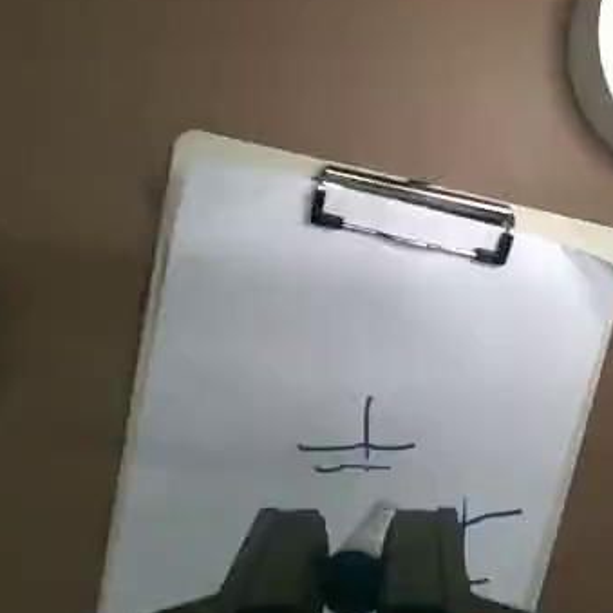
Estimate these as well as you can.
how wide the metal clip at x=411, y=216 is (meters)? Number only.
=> 0.031
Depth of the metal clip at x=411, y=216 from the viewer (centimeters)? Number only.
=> 32.5
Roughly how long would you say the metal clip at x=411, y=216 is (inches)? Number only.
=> 3.8
